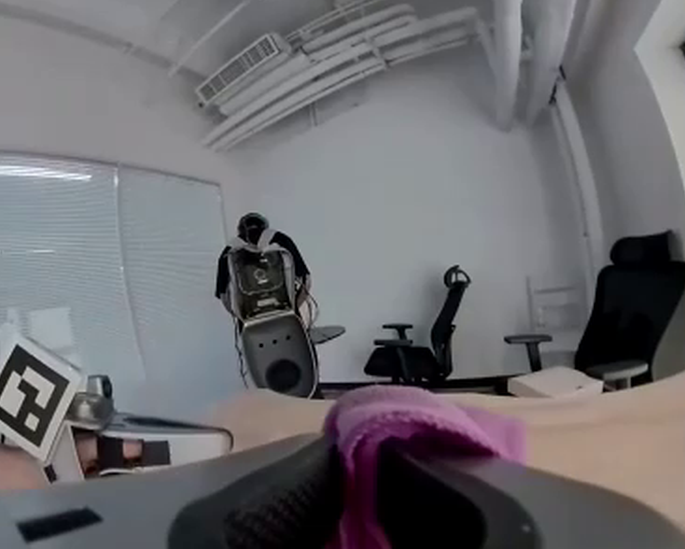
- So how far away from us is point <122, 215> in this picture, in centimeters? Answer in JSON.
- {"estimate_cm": 199}
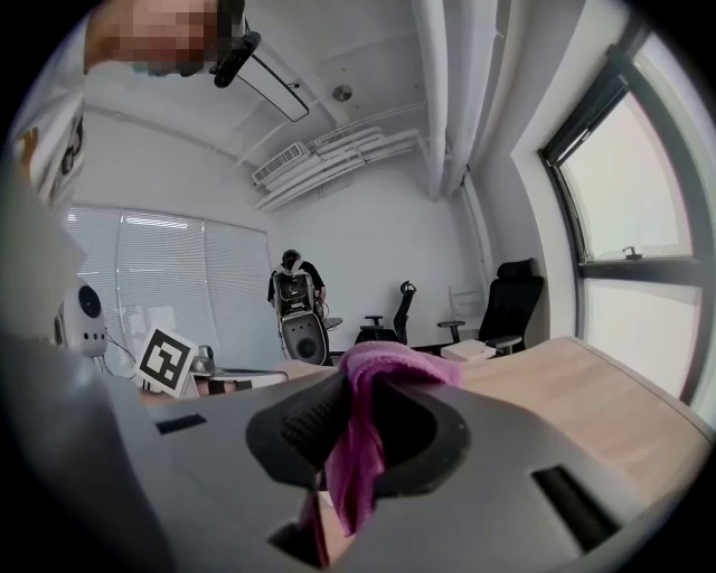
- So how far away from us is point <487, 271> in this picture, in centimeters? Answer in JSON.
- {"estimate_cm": 145}
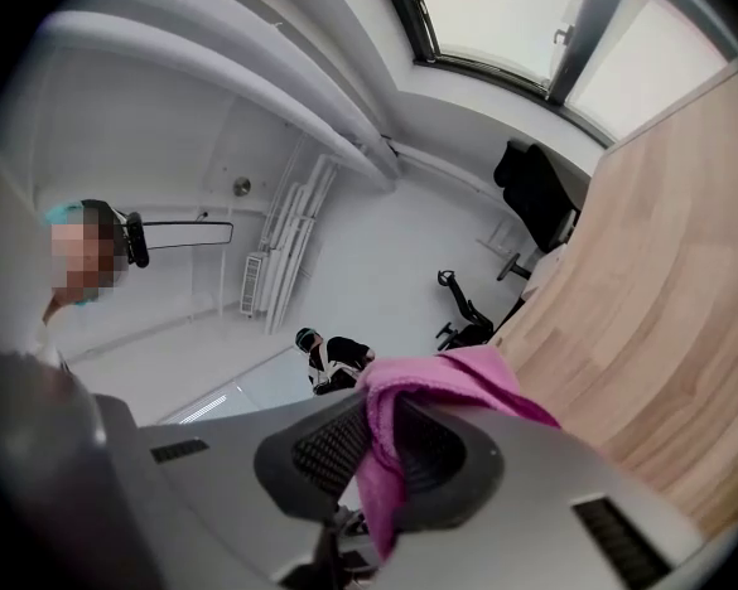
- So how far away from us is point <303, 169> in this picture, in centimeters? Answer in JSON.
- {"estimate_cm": 217}
